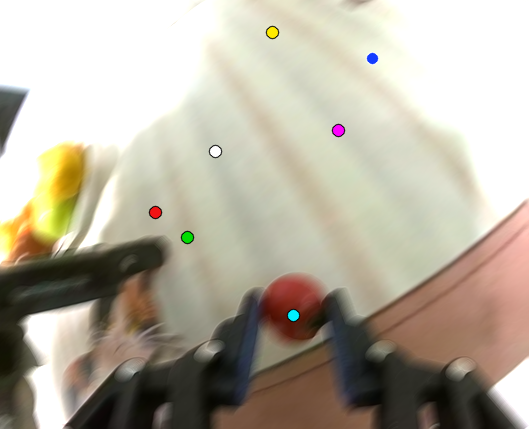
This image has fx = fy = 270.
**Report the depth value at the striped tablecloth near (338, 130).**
6.1 in.

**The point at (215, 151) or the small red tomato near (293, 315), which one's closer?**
The small red tomato near (293, 315).

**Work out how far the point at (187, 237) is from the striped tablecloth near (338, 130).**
4.7 in.

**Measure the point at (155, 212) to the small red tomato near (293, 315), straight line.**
5.9 in.

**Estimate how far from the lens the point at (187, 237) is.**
7.1 in.

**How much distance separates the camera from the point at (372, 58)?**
6.3 in.

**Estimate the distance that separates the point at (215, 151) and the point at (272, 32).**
5.4 in.

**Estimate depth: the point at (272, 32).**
8.4 in.

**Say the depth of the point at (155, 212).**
8.0 in.

